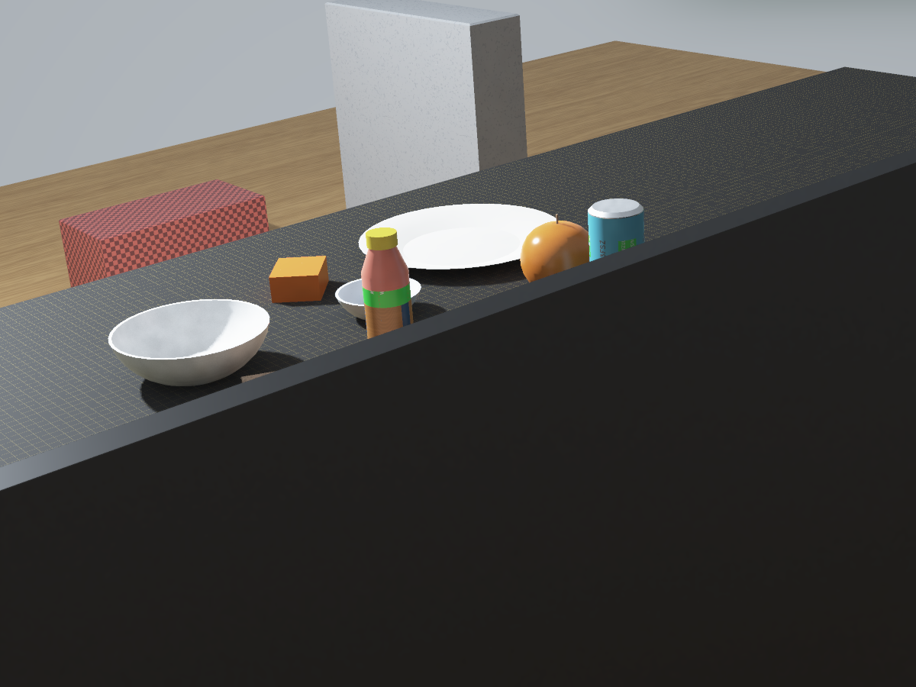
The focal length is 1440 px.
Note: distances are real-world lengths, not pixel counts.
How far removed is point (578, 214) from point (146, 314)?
59.5 cm

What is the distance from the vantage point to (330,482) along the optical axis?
0.675 m

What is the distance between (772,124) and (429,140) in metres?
1.199

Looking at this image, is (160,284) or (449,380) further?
(160,284)

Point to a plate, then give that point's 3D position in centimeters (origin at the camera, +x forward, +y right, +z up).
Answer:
[462, 234], at (174.8, 0.5, 13.2)

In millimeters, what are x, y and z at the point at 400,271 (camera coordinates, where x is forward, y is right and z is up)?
(1375, -55, 69)

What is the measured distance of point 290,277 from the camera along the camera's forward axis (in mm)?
1574

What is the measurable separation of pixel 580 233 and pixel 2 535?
1009mm

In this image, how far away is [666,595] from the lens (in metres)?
0.855

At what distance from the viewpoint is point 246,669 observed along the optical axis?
67.2 cm

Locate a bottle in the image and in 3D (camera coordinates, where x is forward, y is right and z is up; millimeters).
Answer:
(385, 284), at (1371, -68, 56)

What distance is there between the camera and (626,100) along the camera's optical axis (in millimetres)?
6339

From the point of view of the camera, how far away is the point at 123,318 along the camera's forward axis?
1.574 m

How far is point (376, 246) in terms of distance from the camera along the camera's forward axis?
1.365 metres

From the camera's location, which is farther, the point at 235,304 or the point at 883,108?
the point at 883,108

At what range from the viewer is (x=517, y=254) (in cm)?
164.2

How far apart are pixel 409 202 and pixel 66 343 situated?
0.552 m

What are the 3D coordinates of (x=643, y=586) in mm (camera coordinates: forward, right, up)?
(840, 108, -141)

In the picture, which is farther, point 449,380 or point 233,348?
point 233,348
